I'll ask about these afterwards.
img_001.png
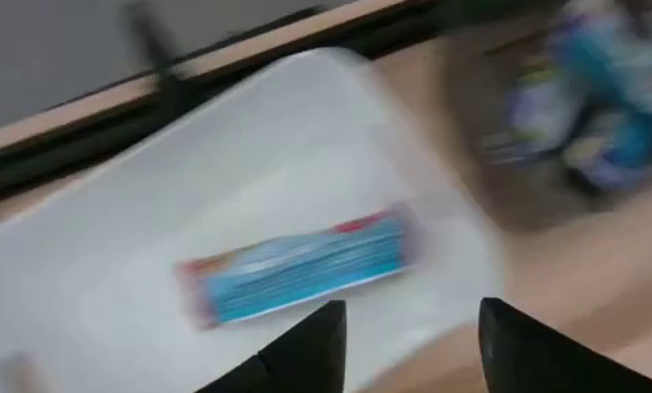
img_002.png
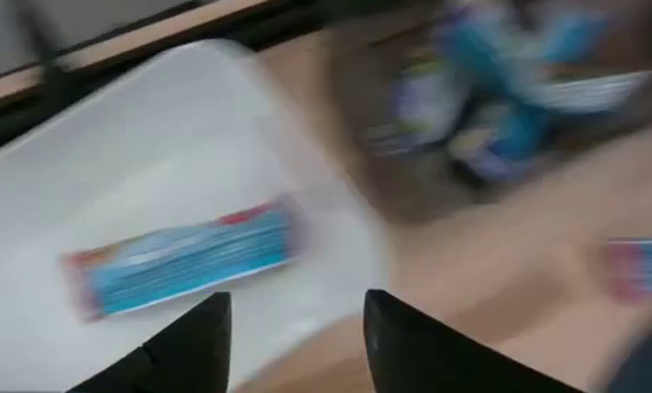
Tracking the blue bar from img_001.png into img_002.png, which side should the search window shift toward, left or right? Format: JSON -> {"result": "left"}
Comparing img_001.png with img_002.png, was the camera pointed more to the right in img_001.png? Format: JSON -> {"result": "no"}
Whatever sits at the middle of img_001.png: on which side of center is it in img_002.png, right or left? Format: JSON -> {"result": "left"}
